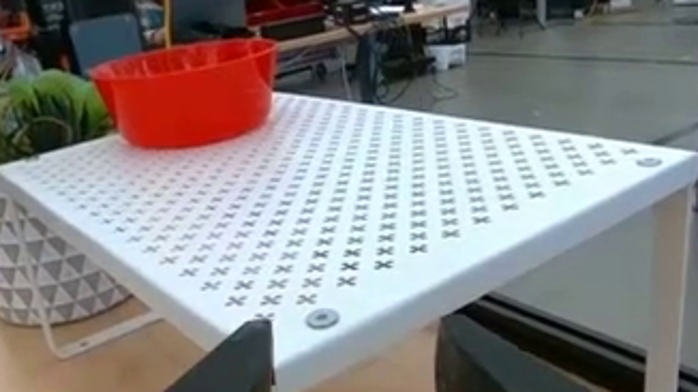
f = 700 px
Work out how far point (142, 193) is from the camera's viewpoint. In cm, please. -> ~32.8 centimeters.
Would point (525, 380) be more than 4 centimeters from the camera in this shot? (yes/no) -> Yes.
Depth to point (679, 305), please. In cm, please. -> ~31.5 centimeters.
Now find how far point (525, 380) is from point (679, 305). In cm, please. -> ~26.3 centimeters.
